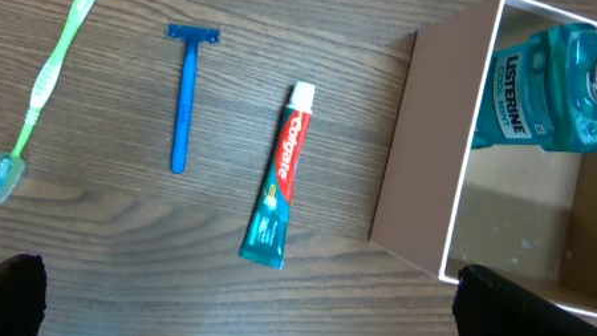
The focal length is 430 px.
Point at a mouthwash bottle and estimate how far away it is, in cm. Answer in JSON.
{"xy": [563, 84], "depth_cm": 24.0}
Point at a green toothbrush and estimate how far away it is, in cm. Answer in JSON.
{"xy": [0, 177], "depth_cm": 29.7}
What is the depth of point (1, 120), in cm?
31.8
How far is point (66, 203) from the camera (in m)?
0.323
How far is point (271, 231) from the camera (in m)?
0.332
